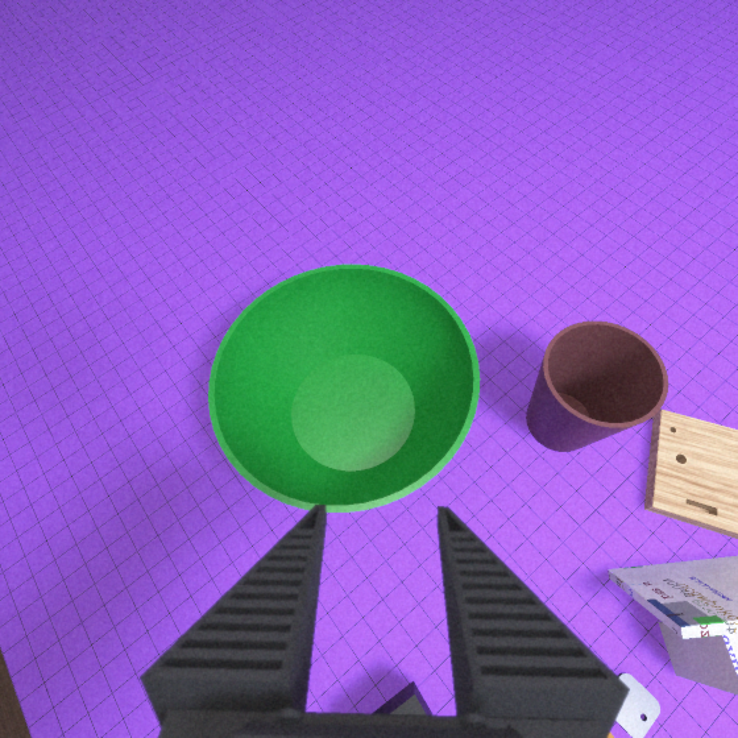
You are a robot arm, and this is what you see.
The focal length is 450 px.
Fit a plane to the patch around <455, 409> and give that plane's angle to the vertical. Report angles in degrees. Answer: 25 deg
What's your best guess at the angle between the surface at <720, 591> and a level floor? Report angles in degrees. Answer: 67 deg
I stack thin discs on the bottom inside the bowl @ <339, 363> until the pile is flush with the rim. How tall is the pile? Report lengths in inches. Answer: 2.9 inches
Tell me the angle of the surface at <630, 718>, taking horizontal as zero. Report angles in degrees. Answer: 0 deg
